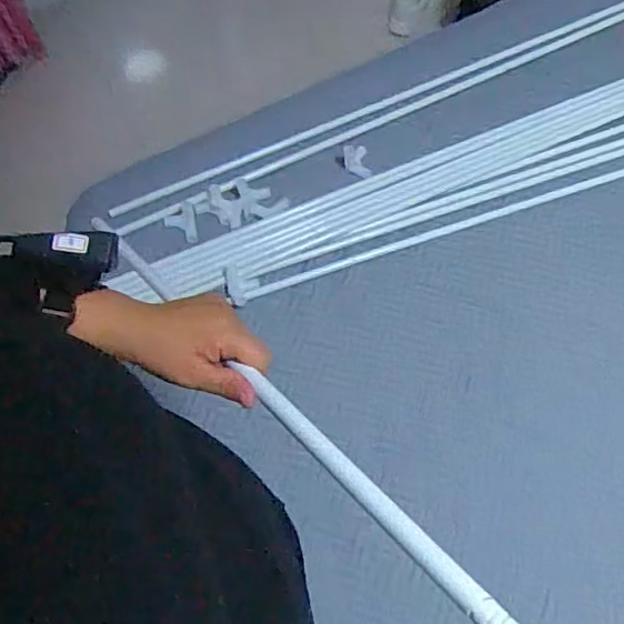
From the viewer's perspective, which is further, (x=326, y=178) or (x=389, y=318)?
(x=326, y=178)

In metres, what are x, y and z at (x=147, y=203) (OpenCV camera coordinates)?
(-0.299, -0.196, 1.120)

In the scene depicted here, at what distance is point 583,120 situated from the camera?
3.737 ft

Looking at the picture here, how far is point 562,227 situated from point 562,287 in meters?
0.117

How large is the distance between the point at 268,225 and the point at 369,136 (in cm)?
26.3

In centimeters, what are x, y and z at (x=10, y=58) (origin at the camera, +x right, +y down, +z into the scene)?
(-94.4, -79.5, 193.6)

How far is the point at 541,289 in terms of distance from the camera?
40.25 inches

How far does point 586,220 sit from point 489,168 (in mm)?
192

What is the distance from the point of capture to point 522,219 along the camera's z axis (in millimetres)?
1080

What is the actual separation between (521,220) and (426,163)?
19.5cm

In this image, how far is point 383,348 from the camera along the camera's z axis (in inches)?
39.60

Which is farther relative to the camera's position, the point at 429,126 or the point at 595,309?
the point at 429,126

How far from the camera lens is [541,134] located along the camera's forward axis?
3.717ft

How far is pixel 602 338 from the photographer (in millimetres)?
989

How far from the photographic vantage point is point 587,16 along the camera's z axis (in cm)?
125.2

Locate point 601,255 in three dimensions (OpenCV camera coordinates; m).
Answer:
(0.489, -0.095, 1.045)

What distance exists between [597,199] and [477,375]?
40.4 centimetres

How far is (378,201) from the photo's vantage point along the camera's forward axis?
1.105m

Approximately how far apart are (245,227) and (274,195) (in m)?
0.088

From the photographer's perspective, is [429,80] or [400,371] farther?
[429,80]

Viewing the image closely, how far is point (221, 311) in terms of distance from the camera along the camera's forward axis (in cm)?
47.1
